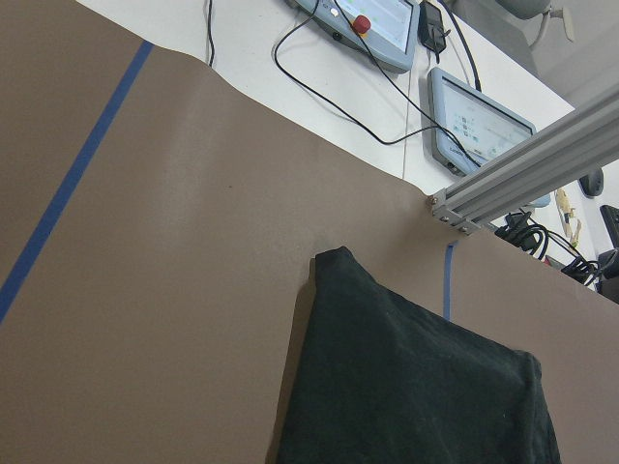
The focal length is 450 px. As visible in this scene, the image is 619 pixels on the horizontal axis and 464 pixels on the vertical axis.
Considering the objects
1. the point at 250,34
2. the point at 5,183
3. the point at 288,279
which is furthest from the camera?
the point at 250,34

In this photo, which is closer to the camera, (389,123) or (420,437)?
(420,437)

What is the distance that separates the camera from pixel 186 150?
0.416 m

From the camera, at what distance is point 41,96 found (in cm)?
36.4

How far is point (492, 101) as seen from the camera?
0.928 meters

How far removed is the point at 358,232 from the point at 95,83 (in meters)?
0.290

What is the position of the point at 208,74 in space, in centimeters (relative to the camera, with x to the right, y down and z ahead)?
(-10.4, -16.4, 46.2)

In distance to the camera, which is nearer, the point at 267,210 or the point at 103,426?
the point at 103,426

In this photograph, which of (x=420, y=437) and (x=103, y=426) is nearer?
(x=103, y=426)

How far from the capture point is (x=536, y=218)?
2.945 feet

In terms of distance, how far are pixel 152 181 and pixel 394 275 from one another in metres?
0.267

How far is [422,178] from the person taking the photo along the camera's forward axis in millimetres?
762

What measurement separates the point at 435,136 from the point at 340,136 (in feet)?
0.649

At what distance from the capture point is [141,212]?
37.1 centimetres

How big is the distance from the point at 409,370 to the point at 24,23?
470 mm

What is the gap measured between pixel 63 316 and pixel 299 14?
64.1cm

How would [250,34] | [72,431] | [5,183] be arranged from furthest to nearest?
1. [250,34]
2. [5,183]
3. [72,431]

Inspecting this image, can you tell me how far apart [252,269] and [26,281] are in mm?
173

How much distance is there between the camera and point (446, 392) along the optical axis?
0.462 meters

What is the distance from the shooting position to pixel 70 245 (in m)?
0.332

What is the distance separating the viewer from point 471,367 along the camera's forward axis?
1.613 ft

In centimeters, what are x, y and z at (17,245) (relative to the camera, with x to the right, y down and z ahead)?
(-20.5, 0.7, 31.4)

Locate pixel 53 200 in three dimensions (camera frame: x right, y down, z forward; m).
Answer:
(-0.193, -0.026, 0.338)
